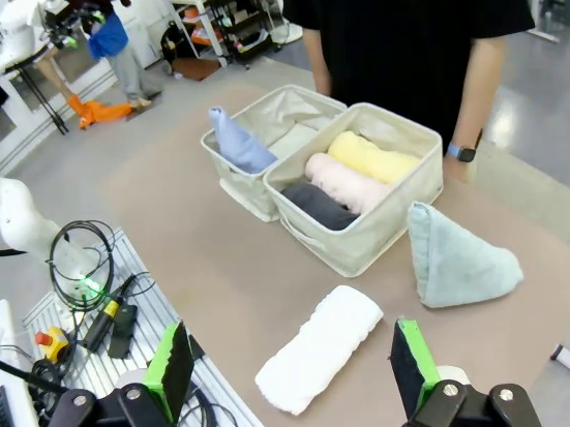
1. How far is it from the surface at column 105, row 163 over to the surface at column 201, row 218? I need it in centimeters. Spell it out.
Two hundred forty-four centimetres
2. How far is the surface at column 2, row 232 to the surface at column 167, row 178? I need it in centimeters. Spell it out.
Forty-seven centimetres
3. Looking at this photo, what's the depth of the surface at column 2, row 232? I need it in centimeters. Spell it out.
Seventy-two centimetres
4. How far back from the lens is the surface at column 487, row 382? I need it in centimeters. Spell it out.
Forty-eight centimetres
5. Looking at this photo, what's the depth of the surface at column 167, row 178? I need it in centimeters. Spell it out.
One hundred centimetres
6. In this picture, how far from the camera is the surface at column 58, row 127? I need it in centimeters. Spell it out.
Three hundred fifty-nine centimetres
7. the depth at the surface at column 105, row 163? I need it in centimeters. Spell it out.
Two hundred eighty-eight centimetres
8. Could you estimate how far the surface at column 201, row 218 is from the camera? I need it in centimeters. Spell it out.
Eighty-six centimetres
